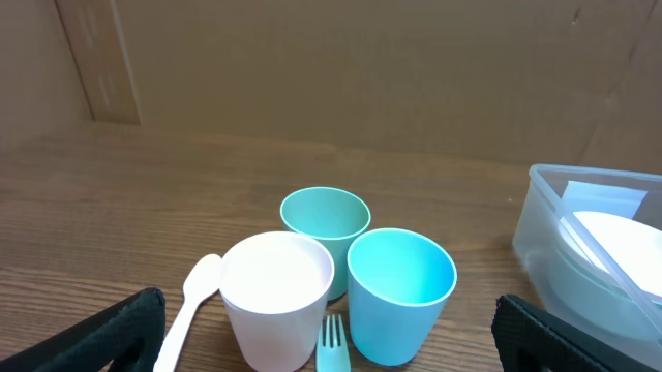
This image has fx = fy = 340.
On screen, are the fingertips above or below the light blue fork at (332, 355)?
above
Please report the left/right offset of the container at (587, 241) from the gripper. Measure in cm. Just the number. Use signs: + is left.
-19
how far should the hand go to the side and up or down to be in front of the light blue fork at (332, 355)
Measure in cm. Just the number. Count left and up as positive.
(0, -16)
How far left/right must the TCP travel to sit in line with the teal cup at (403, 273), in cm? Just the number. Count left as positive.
-6
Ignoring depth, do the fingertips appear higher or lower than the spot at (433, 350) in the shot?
higher
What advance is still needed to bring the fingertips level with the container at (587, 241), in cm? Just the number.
14
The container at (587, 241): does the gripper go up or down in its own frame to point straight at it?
down
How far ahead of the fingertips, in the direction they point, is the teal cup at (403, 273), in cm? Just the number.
15
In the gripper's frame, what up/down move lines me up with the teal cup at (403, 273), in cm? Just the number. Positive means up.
-11
